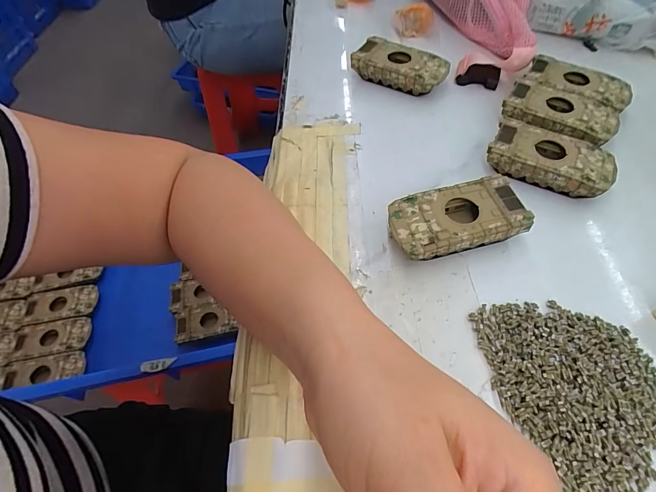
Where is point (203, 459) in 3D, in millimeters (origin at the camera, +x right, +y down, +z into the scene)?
(-125, 218, 396)

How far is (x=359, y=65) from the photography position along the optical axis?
387mm

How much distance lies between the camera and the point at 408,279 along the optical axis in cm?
26.2

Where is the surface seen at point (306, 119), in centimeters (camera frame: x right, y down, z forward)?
(-2.0, -12.4, 36.8)

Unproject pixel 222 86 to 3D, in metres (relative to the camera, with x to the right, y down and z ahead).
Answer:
(-0.364, -0.559, 1.350)

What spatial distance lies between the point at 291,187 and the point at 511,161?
18.1cm

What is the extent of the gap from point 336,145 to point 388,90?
0.104 meters

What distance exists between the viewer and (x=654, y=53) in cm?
39.1

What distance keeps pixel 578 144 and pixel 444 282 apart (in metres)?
0.171

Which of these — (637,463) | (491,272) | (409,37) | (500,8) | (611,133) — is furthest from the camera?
(409,37)

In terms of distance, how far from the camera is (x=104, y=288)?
0.633m

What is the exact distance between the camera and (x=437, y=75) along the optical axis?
0.362m

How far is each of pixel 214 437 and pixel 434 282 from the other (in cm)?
30.1

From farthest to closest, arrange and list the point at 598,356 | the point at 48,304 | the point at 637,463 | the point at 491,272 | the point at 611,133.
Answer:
the point at 48,304
the point at 611,133
the point at 491,272
the point at 598,356
the point at 637,463

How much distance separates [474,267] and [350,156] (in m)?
0.149

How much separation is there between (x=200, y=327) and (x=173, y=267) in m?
0.137

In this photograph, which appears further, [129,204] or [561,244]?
[561,244]

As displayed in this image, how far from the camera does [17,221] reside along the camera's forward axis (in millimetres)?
201

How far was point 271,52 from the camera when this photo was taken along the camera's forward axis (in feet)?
2.939

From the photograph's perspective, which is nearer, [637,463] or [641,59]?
[637,463]

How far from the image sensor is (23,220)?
20.3 cm

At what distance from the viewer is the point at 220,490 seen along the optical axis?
1.268 feet

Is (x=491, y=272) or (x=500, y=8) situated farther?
(x=500, y=8)
